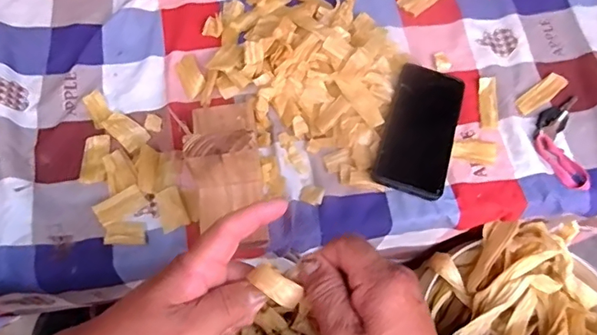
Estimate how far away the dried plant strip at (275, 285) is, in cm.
33.2
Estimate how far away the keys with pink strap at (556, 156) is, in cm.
56.6
